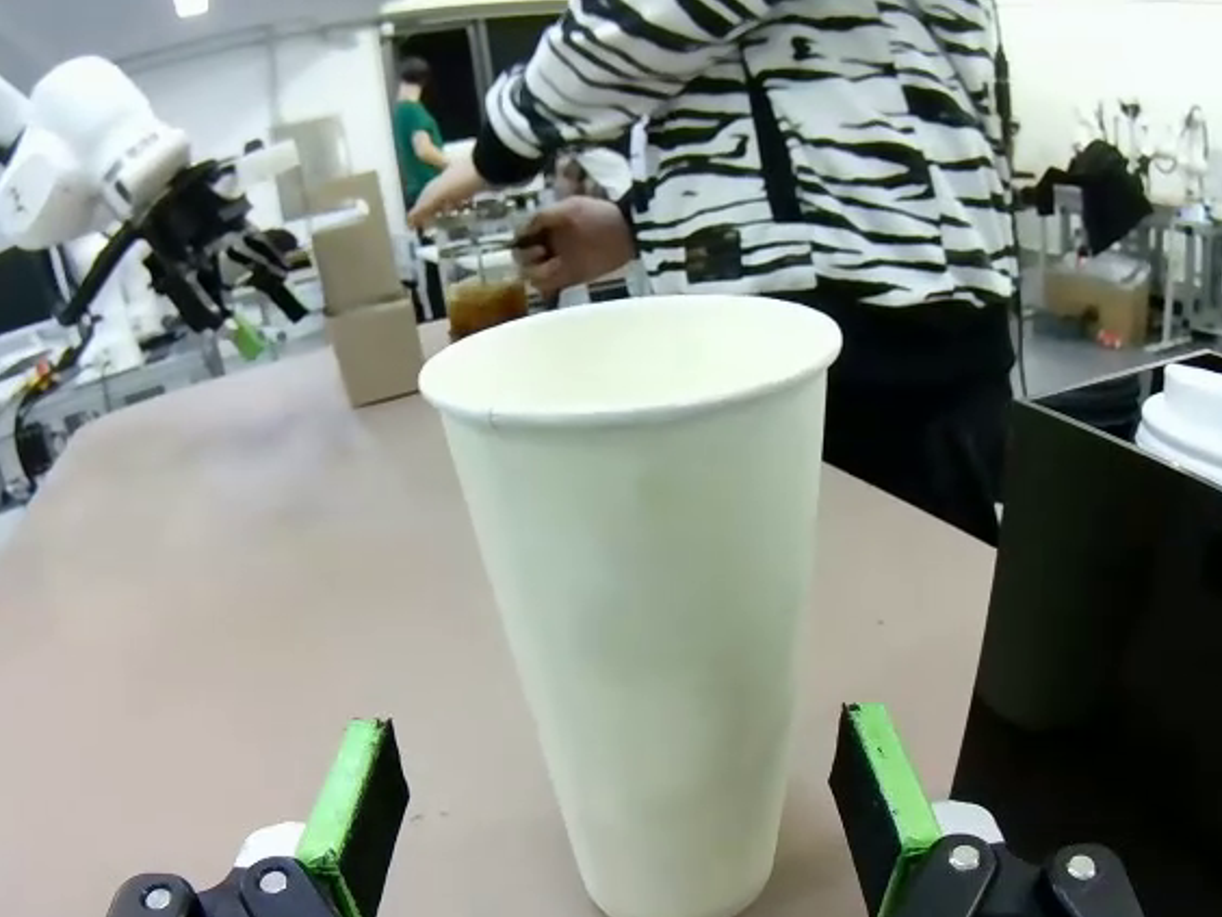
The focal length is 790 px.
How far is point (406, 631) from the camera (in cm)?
37.5
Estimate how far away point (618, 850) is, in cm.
19.3
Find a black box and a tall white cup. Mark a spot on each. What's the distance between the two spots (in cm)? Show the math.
Black box: pixel (1114, 644), depth ≈ 14.9 cm
Tall white cup: pixel (638, 601), depth ≈ 14.7 cm
Difference across the image ≈ 11.2 cm
Depth difference = 14.9 - 14.7 = 0.2 cm
Straight-line distance = sqrt(difference across the image^2 + depth difference^2) = sqrt(11.2^2 + 0.2^2) = 11.2 cm
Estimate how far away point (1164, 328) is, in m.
3.413
